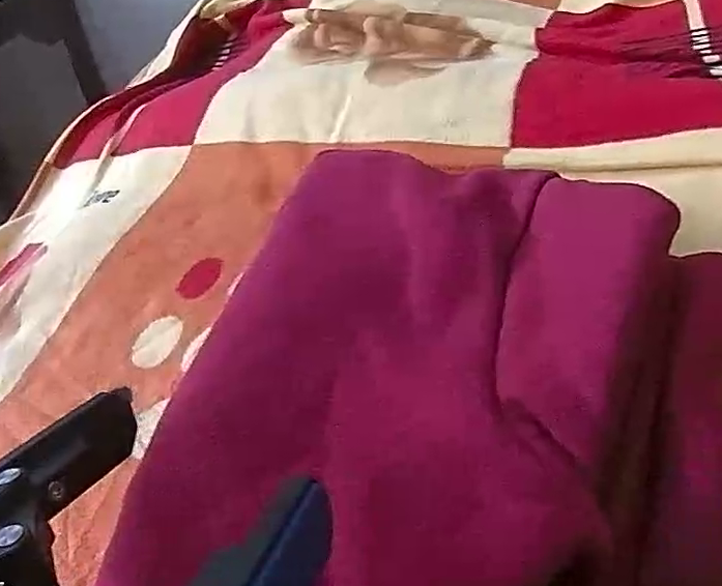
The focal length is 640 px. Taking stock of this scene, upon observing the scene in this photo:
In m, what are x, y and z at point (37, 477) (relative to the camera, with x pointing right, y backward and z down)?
(-0.079, -0.133, 0.041)

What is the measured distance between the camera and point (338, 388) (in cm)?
21.4

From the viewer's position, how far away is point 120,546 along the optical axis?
0.19 metres

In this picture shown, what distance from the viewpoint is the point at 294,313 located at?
9.49 inches

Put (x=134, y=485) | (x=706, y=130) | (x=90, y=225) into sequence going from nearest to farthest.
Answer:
1. (x=134, y=485)
2. (x=706, y=130)
3. (x=90, y=225)

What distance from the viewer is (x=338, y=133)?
419 mm

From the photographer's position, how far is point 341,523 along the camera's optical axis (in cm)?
17.0

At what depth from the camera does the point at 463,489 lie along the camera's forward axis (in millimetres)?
162

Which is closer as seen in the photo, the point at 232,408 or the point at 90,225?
the point at 232,408

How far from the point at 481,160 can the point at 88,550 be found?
290 mm

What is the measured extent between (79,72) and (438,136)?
1.82 metres

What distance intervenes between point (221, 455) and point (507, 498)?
9.8cm

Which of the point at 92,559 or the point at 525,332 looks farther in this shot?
the point at 92,559

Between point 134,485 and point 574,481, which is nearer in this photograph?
point 574,481

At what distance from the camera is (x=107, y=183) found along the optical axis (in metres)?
0.51

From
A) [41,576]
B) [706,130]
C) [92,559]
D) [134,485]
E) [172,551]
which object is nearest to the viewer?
[41,576]

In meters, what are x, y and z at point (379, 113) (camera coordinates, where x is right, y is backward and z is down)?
(0.009, -0.408, -0.117)

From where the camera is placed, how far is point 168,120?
0.52 metres

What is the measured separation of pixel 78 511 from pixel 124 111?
42.5cm

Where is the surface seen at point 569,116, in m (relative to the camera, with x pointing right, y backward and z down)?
(0.116, -0.343, -0.103)

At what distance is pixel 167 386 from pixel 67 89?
1.89 m

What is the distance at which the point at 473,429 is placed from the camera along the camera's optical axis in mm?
177

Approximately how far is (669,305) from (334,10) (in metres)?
0.47
